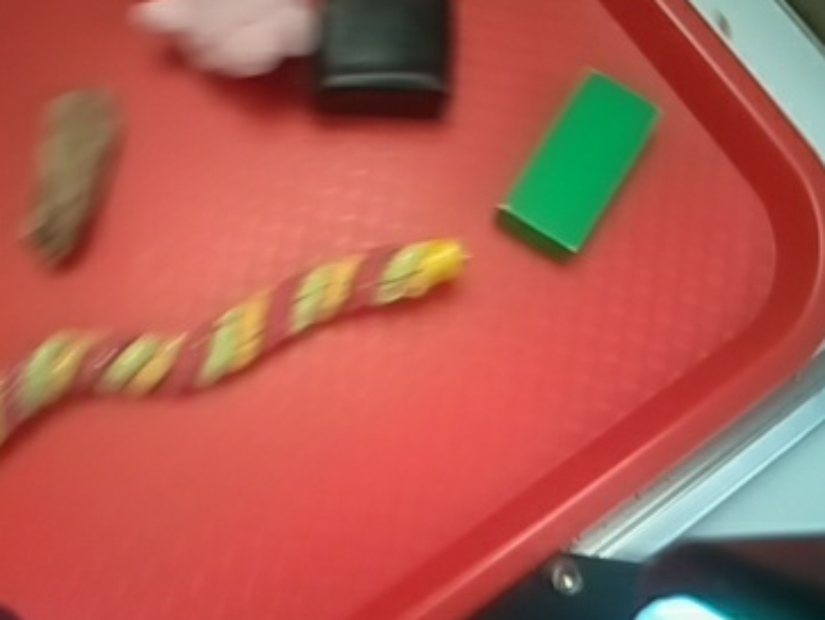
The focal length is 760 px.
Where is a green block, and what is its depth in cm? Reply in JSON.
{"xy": [570, 178], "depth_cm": 25.7}
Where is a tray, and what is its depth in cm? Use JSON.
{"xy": [226, 555], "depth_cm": 25.0}
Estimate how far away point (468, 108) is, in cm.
27.2
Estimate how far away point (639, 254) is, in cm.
26.2
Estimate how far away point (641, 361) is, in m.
0.256
